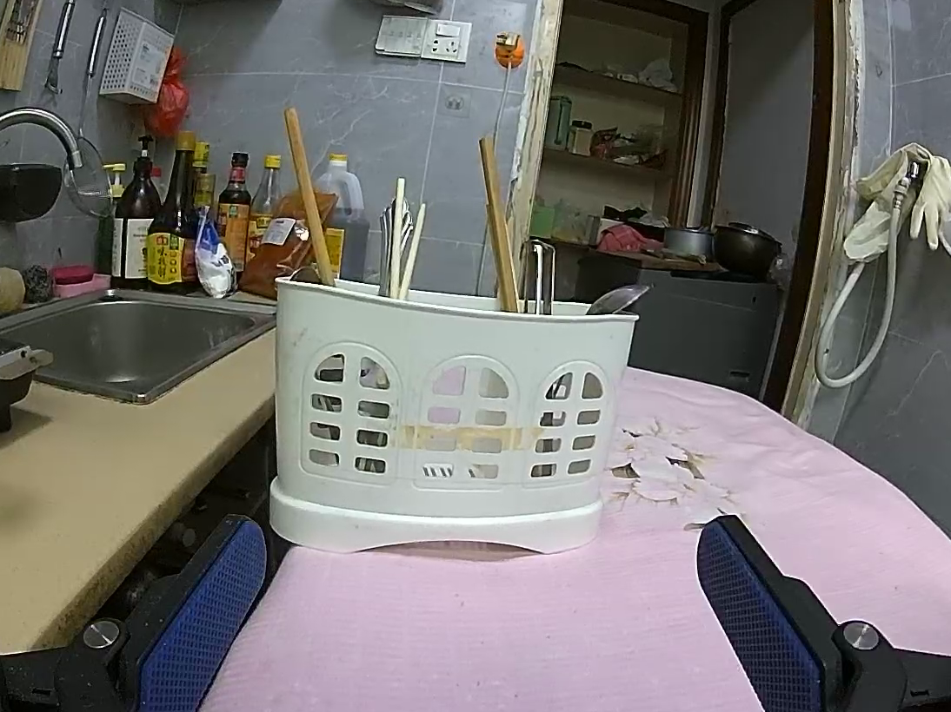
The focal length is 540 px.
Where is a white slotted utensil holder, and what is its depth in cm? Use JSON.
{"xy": [448, 418], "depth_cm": 24.0}
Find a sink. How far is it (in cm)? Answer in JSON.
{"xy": [135, 340], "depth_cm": 70.2}
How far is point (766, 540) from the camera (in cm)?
30.3
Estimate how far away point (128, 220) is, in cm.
70.9
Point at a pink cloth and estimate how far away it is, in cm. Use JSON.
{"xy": [474, 696], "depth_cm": 16.5}
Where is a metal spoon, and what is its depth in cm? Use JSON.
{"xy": [617, 301], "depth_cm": 26.3}
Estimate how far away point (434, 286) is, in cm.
97.6
